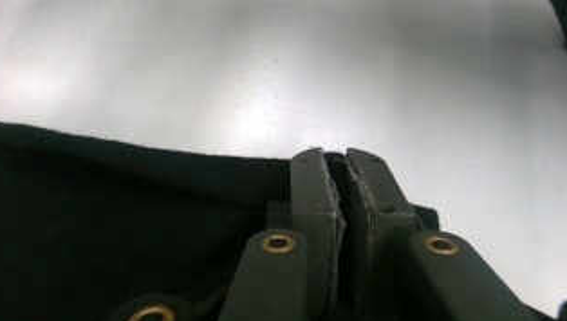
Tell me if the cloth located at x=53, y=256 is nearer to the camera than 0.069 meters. No.
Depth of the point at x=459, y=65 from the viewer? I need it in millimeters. 185 millimeters.
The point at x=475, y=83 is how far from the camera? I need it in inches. 7.1 inches.
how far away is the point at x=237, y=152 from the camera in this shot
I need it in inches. 6.1 inches.
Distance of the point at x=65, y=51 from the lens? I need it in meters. 0.171 meters.
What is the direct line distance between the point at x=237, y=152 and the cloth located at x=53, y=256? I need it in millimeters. 72 millimeters.
